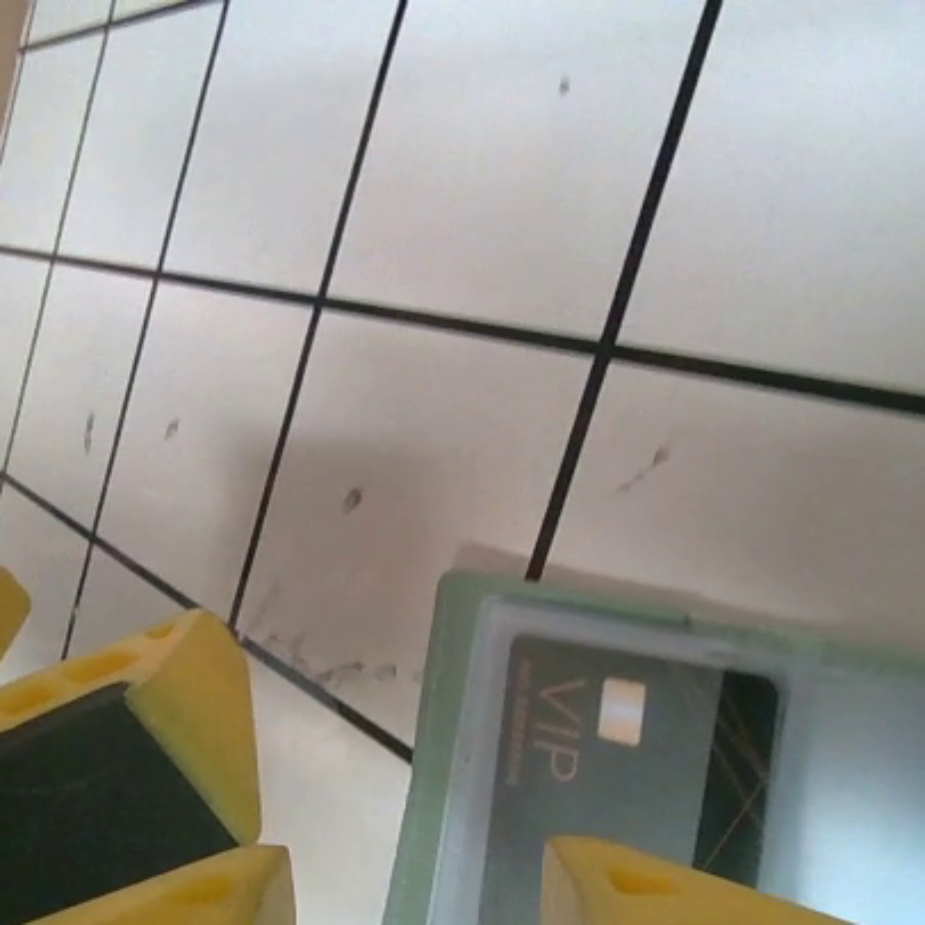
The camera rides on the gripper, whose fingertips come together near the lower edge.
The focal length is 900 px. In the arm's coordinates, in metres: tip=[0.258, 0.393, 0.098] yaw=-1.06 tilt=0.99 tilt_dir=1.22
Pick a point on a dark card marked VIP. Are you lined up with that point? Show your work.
Dark card marked VIP: at (627, 775)
Spot straight below the gripper: (773, 833)
Error right in the picture ≈ -0.028 m
Error up in the picture ≈ 0.010 m
Picture right, in the arm's axes = (cos(yaw), sin(yaw)) = (cos(-1.06), sin(-1.06)) = (0.489, -0.872)
Picture up, in the arm's axes = (-sin(yaw), cos(yaw)) = (0.872, 0.489)
Move = error right × picture right + error up × picture up = -0.028 × (0.489, -0.872) + 0.010 × (0.872, 0.489) = (-0.005, 0.029) m
Target = tip + move = (0.258, 0.393) + (-0.005, 0.029) = (0.253, 0.422) m
Length of the move = √((-0.005)² + 0.029²) = 0.029 m
Lined up (within 0.02 m)? 0.029 ≥ 0.02, so no
